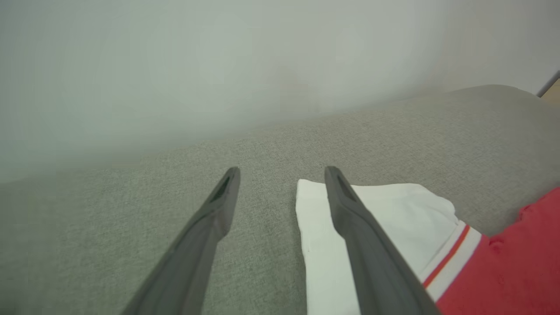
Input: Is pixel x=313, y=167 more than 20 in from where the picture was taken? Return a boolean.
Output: False
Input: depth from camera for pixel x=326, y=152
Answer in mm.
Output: Close to 261 mm.
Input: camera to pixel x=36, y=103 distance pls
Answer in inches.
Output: Maybe 10 in.
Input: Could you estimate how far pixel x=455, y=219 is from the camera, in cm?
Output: Maybe 19 cm.
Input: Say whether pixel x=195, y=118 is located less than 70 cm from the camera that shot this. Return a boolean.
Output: True
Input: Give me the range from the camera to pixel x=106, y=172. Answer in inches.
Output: Roughly 8 in.
